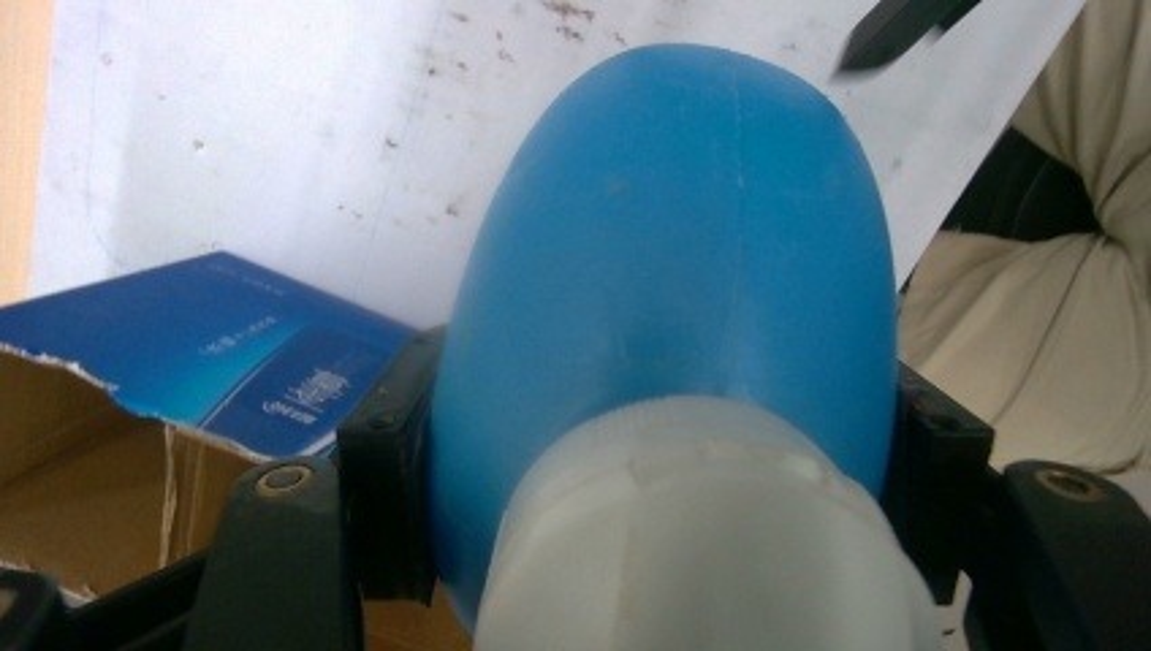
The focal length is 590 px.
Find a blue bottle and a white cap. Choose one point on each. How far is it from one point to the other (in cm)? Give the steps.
Blue bottle: at (682, 264), depth ≈ 7.2 cm
White cap: at (693, 538), depth ≈ 5.2 cm
Gap across the image ≈ 2.6 cm
Depth gap = 7.2 − 5.2 = 2.0 cm
Straight-line distance = √(gap across the image² + depth gap²) = √(2.6² + 2.0²) = 3.3 cm
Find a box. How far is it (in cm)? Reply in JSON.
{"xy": [188, 370], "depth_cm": 24.6}
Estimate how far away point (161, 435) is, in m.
0.338
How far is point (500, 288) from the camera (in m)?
0.077
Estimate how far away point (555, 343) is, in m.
0.072
